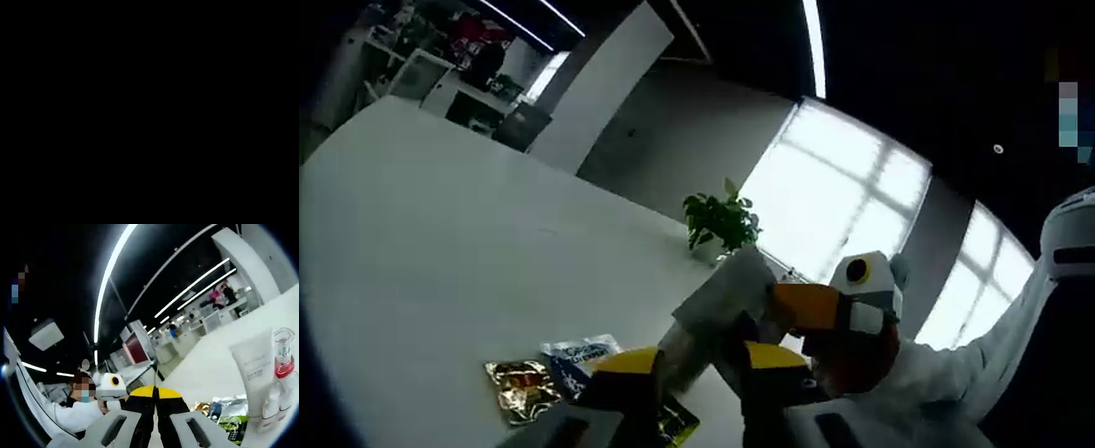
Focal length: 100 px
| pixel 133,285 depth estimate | 2.60 metres |
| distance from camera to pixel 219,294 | 3.17 metres |
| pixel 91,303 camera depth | 2.10 metres |
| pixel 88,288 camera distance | 1.66 metres |
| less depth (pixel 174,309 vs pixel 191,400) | pixel 191,400 |
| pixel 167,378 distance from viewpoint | 0.59 metres |
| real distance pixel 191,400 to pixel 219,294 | 4.37 metres |
